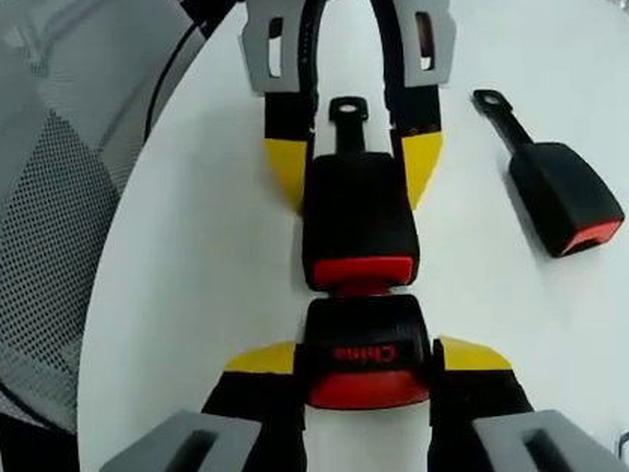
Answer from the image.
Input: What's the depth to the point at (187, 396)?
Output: 13.5 centimeters
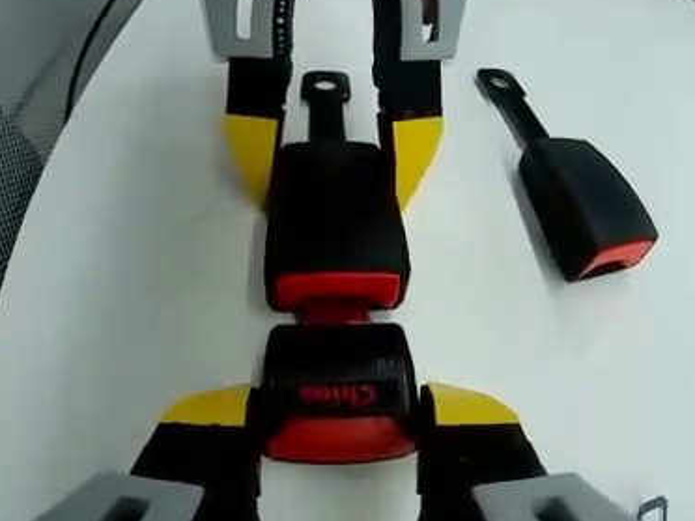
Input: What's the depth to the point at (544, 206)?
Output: 17.6 centimeters
